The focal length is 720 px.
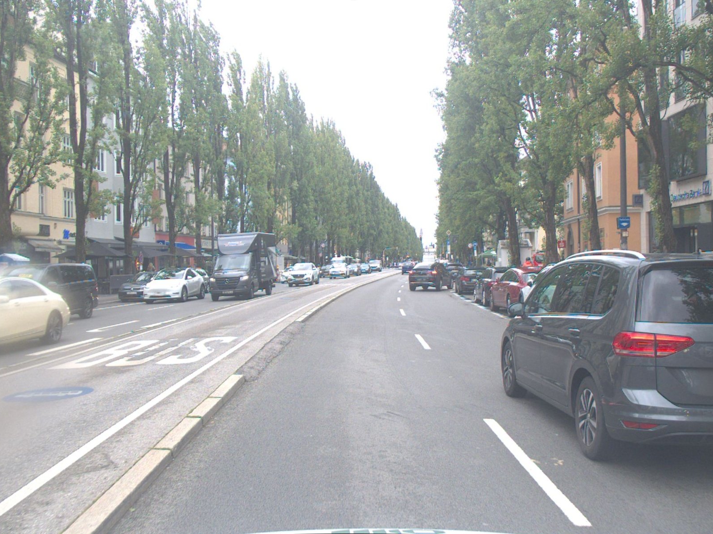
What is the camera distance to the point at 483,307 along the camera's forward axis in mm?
26299

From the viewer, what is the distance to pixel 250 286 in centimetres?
3438

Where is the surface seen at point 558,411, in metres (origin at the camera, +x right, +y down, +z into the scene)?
(2.13, 1.46, 7.63)

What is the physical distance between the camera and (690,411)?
188 inches

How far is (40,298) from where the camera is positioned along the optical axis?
15772mm

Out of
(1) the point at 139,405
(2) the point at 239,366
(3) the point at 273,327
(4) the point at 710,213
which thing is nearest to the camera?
(1) the point at 139,405

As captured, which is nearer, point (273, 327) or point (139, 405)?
point (139, 405)

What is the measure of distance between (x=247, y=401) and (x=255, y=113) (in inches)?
2857

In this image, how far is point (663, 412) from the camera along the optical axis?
4866mm

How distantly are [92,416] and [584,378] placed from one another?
15.3 ft

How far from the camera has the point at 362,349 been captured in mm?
13179

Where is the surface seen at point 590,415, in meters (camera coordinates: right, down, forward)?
(1.94, 1.18, 5.99)

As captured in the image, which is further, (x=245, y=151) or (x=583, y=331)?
(x=245, y=151)

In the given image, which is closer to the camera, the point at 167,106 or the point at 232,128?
the point at 167,106

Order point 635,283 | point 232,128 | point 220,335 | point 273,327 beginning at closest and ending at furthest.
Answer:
point 635,283, point 220,335, point 273,327, point 232,128

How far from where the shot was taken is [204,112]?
2478 inches

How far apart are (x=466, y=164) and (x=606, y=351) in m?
50.0

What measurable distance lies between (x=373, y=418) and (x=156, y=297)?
1135 inches

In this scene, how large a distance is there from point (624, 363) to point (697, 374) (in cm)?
84

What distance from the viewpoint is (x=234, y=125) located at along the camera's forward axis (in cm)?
6910

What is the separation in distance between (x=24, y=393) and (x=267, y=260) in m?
29.3

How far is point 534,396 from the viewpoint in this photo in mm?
8102

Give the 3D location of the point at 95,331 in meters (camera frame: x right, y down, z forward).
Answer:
(-7.19, 1.69, 19.75)
